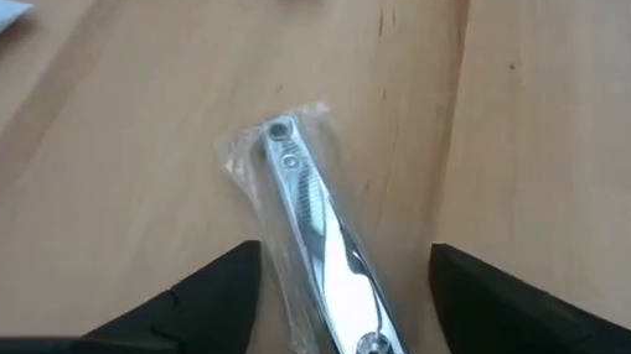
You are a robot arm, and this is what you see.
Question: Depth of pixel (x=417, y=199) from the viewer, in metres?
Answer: 0.107 metres

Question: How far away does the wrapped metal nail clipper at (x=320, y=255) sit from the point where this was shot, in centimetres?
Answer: 9.5 centimetres

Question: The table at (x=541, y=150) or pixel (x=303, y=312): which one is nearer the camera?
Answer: pixel (x=303, y=312)

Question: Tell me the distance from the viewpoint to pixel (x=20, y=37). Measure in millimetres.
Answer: 127 millimetres

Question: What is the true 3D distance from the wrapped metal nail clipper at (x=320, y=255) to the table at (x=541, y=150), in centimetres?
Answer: 7.6 centimetres

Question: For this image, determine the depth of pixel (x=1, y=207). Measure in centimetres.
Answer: 10.3 centimetres

